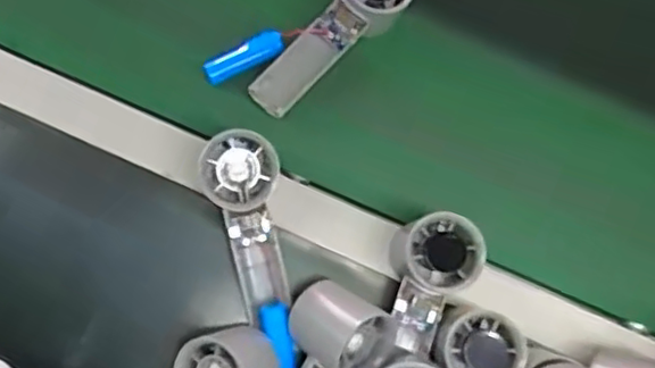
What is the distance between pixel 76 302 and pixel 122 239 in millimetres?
59

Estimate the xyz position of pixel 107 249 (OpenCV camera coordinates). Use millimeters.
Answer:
(-170, 51, 535)

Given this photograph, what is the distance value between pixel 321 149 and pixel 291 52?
82mm

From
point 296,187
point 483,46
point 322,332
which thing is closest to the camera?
point 322,332

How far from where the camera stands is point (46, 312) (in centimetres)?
52.1

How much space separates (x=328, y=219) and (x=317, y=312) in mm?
87

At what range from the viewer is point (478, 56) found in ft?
2.043

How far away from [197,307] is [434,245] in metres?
0.181

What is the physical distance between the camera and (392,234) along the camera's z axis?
57.4cm

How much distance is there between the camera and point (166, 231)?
1.772 ft

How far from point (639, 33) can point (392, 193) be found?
27.1 centimetres

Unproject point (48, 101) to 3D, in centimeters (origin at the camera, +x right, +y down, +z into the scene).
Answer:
(-22.2, -6.5, 54.4)

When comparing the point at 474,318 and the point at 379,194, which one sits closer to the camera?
the point at 474,318

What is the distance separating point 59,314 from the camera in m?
0.522

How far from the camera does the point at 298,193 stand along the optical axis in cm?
56.9

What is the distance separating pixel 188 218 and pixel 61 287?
0.110 meters

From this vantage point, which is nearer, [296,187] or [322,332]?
[322,332]

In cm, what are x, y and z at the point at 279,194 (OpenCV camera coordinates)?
(-3.9, 0.9, 56.1)

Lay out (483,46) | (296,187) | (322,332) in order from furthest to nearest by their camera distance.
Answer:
(483,46) > (296,187) > (322,332)

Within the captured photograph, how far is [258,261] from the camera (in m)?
0.529

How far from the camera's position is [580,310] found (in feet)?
1.941

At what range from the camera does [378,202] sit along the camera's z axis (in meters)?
0.583
